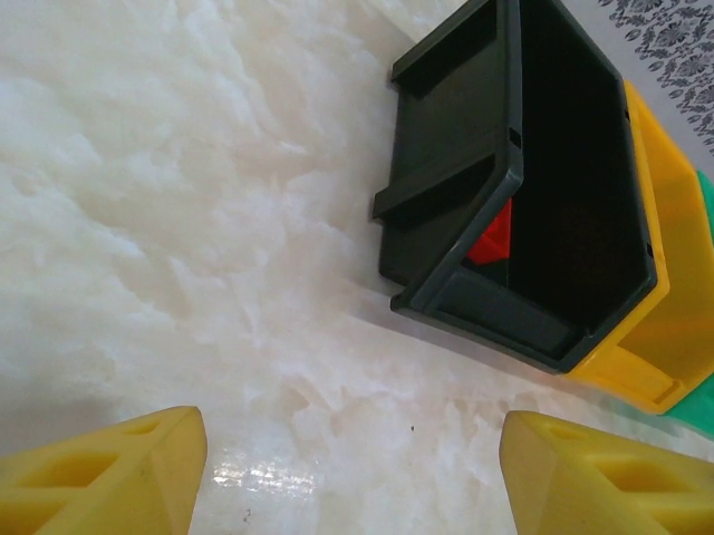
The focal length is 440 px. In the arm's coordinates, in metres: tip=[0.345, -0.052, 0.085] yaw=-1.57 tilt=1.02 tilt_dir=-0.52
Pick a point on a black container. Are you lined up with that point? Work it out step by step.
Black container: pixel (514, 106)
Where the gripper would land if it went straight down: (219, 434)
Error right in the image ≈ 0.065 m
Error up in the image ≈ 0.115 m
Image right, in the arm's axes = (cos(yaw), sin(yaw)) = (cos(-1.57), sin(-1.57)) = (0.001, -1.000)
Image up, in the arm's axes = (-sin(yaw), cos(yaw)) = (1.000, 0.001)
Move = error right * image right + error up * image up = 0.065 * (0.001, -1.000) + 0.115 * (1.000, 0.001) = (0.115, -0.065) m
Goal = tip + move = (0.345, -0.052) + (0.115, -0.065) = (0.460, -0.117) m
Length of the move = sqrt(0.115^2 + (-0.065)^2) = 0.132 m
Lined up (within 0.02 m)? 0.132 >= 0.02, so no
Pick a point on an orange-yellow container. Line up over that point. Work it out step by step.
Orange-yellow container: pixel (681, 346)
Where the gripper would land if it went straight down: (219, 434)
Error right in the image ≈ 0.288 m
Error up in the image ≈ 0.059 m
Image right, in the arm's axes = (cos(yaw), sin(yaw)) = (cos(-1.57), sin(-1.57)) = (0.001, -1.000)
Image up, in the arm's axes = (-sin(yaw), cos(yaw)) = (1.000, 0.001)
Move = error right * image right + error up * image up = 0.288 * (0.001, -1.000) + 0.059 * (1.000, 0.001) = (0.059, -0.288) m
Goal = tip + move = (0.345, -0.052) + (0.059, -0.288) = (0.404, -0.340) m
Length of the move = sqrt(0.059^2 + (-0.288)^2) = 0.294 m
Lined up before the move (within 0.02 m)? 0.294 >= 0.02, so no
